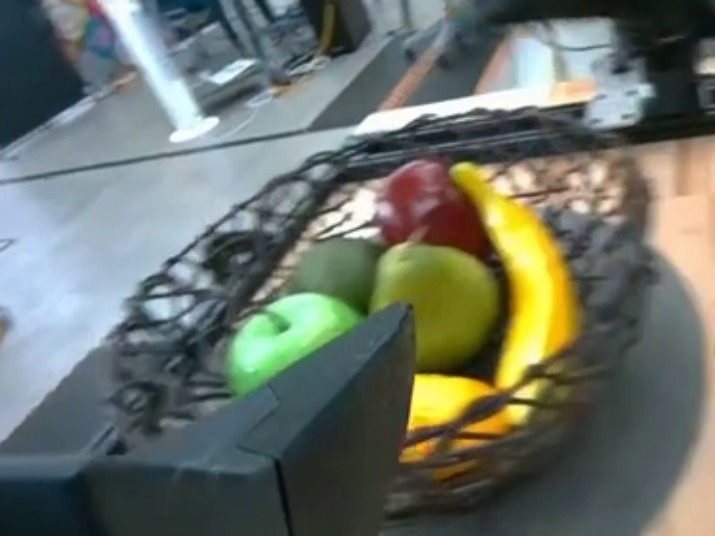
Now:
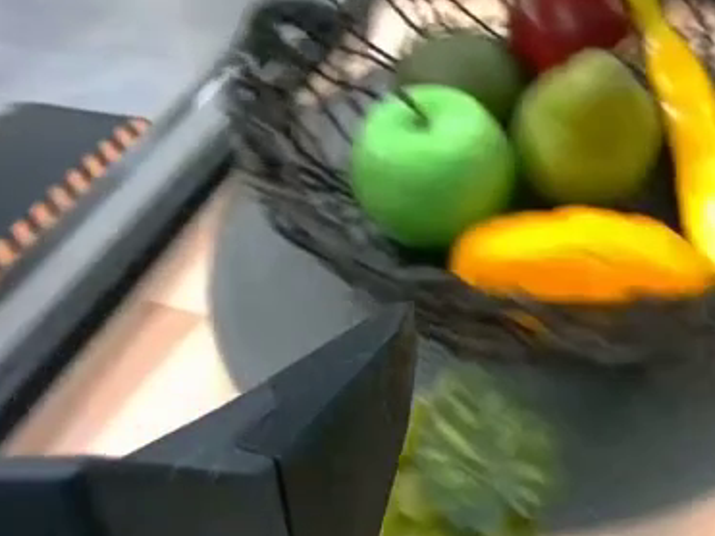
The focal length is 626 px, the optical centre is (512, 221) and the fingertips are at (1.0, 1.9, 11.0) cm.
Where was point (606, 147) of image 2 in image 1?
[432, 317]
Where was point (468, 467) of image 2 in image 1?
out of view
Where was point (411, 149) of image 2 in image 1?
[270, 352]
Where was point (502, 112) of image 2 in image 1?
[366, 302]
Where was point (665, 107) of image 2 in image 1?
[509, 263]
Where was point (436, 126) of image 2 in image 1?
[292, 329]
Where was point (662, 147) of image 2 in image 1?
[502, 302]
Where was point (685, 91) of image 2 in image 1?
[517, 249]
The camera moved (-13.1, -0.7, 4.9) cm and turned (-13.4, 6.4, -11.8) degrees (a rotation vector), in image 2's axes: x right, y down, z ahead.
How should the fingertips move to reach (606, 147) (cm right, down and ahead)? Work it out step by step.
Same point in image 1: (432, 317)
Lens distortion: small
Corrected for the turn = (432, 317) rotated by (13.4, -6.4, 11.8) degrees = (357, 145)
Parallax in x = 357 - 606 = -249 px
Pixels from centre = 357 - 512 = -155 px
Depth = (focal length * move right - pixels from centre * move ahead) / parallax = (626 * (-13.1) - (-155) * 4.9) / (-249) = (-8200.6 - (-759.5)) / (-249) = -7441.1 / (-249) = 29.9 cm
Right of the camera = (x - centre x) * depth / focal length = (606 - 512) * 29.9 / 626 = 4.5 cm
Down from the camera = (y - centre y) * depth / focal length = (147 - 221) * 29.9 / 626 = -3.5 cm
From the fingertips = (right, down, depth) - fingertips = (4.5, -3.5, 29.9) - (1.0, 1.9, 11.0) = (3.5, -5.4, 18.9) cm
Between the fingers? no
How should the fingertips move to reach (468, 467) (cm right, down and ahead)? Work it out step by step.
Same point in image 1: out of view, so can't triangulate
Depth ≈ 20.4 cm
Right of the camera = (x - centre x) * depth / focal length = (468 - 512) * 20.4 / 626 = -1.4 cm
Down from the camera = (y - centre y) * depth / focal length = (467 - 221) * 20.4 / 626 = 8.0 cm
From the fingertips = (right, down, depth) - fingertips = (-1.4, 8.0, 20.4) - (1.0, 1.9, 11.0) = (-2.4, 6.1, 9.4) cm
Between the fingers? no
